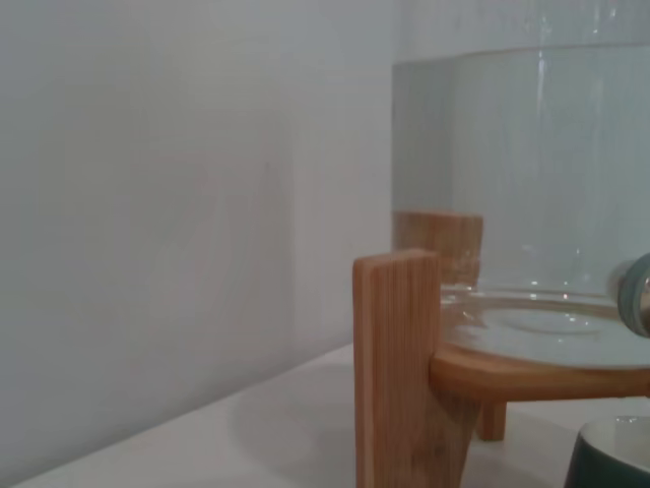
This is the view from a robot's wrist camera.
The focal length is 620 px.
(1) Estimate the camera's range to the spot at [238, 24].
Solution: 416 mm
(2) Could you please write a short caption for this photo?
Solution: A clear glass container rests on a wooden stand beside a plain pale wall.
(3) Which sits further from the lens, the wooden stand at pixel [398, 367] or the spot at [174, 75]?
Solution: The spot at [174, 75]
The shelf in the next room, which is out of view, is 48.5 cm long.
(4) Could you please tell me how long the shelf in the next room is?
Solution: The shelf in the next room is 48.5 cm long.
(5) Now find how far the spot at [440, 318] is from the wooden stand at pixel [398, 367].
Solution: 33 mm
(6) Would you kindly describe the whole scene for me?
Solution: A transparent container sits in a wooden stand on a white surface, with a pale wall behind it. A round fitting is partly visible low on the container at the right edge. Below it, the top of a dark cup with a light interior shows in the bottom right corner.
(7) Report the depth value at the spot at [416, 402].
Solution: 245 mm
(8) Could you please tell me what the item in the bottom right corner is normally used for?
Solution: It looks like a cup, which is normally used for holding drinks.
